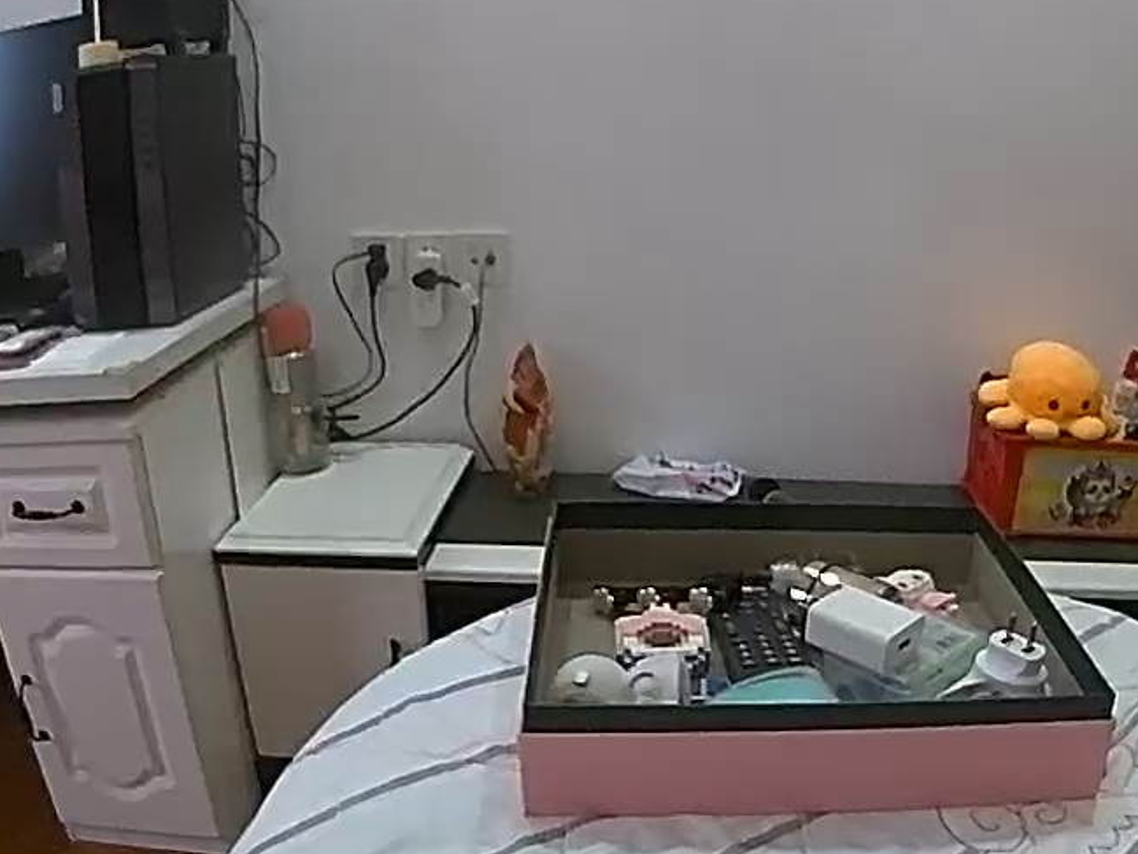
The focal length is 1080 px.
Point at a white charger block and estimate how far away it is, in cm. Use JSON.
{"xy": [877, 635], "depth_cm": 54.0}
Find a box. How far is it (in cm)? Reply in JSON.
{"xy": [1033, 746], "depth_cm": 49.4}
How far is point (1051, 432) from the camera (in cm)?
149.3
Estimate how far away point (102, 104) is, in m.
1.182
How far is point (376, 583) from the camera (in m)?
1.427
